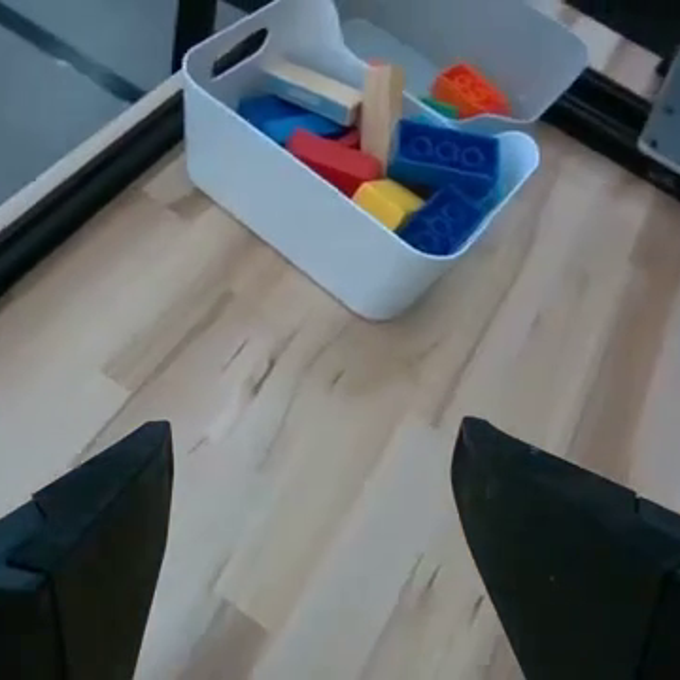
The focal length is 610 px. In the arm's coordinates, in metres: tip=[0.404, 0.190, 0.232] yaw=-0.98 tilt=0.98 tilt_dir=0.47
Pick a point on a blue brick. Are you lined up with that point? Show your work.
Blue brick: at (442, 225)
Where the gripper would land if lowered straight down: (195, 650)
Error right in the image ≈ 0.126 m
Error up in the image ≈ 0.218 m
Image right, in the arm's axes = (cos(yaw), sin(yaw)) = (cos(-0.98), sin(-0.98)) = (0.557, -0.830)
Image up, in the arm's axes = (-sin(yaw), cos(yaw)) = (0.830, 0.557)
Move = error right × image right + error up × image up = 0.126 × (0.557, -0.830) + 0.218 × (0.830, 0.557) = (0.251, 0.017) m
New position = tip + move = (0.404, 0.190) + (0.251, 0.017) = (0.655, 0.207) m
Distance to move = √(0.251² + 0.017²) = 0.252 m
Lined up (within 0.02 m)? 0.252 ≥ 0.02, so no
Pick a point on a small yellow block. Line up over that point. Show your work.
Small yellow block: at (384, 197)
Where the gripper would land if lowered straight down: (195, 650)
Error right in the image ≈ 0.084 m
Error up in the image ≈ 0.217 m
Image right, in the arm's axes = (cos(yaw), sin(yaw)) = (cos(-0.98), sin(-0.98)) = (0.557, -0.830)
Image up, in the arm's axes = (-sin(yaw), cos(yaw)) = (0.830, 0.557)
Move = error right × image right + error up × image up = 0.084 × (0.557, -0.830) + 0.217 × (0.830, 0.557) = (0.227, 0.051) m
New position = tip + move = (0.404, 0.190) + (0.227, 0.051) = (0.631, 0.241) m
Distance to move = √(0.227² + 0.051²) = 0.233 m
Lined up to begin with (within 0.02 m)? 0.233 ≥ 0.02, so no
